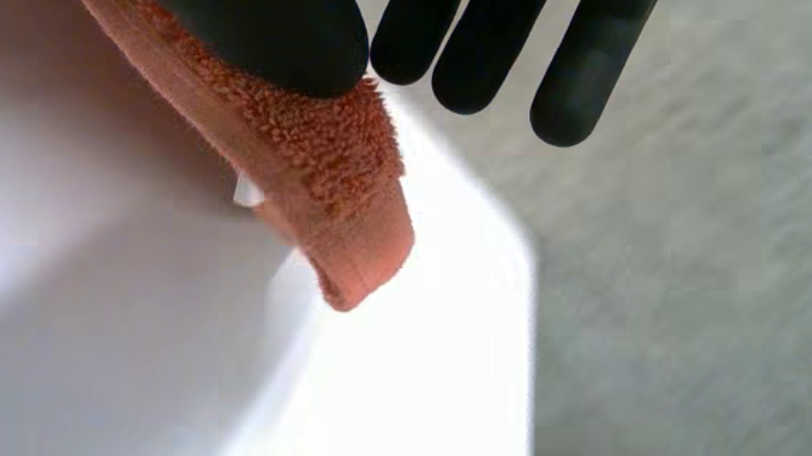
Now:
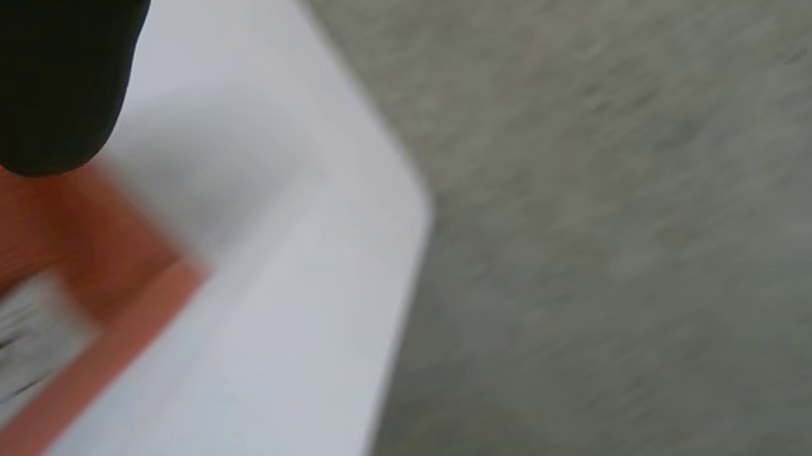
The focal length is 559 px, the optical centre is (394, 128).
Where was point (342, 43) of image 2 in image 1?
[418, 104]
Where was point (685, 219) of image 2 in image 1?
[805, 223]
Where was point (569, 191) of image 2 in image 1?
[672, 212]
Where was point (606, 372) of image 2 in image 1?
[752, 400]
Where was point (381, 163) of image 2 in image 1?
[478, 213]
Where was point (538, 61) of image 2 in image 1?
[615, 88]
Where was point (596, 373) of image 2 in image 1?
[741, 403]
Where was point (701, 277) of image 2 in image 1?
out of view
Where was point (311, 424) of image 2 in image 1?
out of view
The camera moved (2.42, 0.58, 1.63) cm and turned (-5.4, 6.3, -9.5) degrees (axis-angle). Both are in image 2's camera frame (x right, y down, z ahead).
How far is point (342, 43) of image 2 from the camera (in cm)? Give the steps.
Same point in image 1: (418, 104)
Lens distortion: small
With the camera's turn undone = (418, 104) rotated by (5.4, -6.3, 9.5) degrees = (365, 50)
Parallax in x = 365 − 342 = 23 px
Pixels from centre = 365 − 394 = -29 px
Depth = (focal length × move right − pixels from centre × move ahead) ÷ parallax = (559 × 2.42 − (-29) × 1.63) ÷ 23 = (1352.78 − (-47.27)) ÷ 23 = 1400.05 ÷ 23 = 60.9 cm
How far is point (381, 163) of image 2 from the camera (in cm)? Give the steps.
Same point in image 1: (478, 213)
Lens distortion: small
With the camera's turn undone = (478, 213) rotated by (5.4, -6.3, 9.5) degrees = (405, 167)
Parallax in x = 405 − 381 = 24 px
Pixels from centre = 405 − 394 = 11 px
Depth = (focal length × move right − pixels from centre × move ahead) ÷ parallax = (559 × 2.42 − 11 × 1.63) ÷ 24 = (1352.78 − 17.93) ÷ 24 = 1334.85 ÷ 24 = 55.6 cm
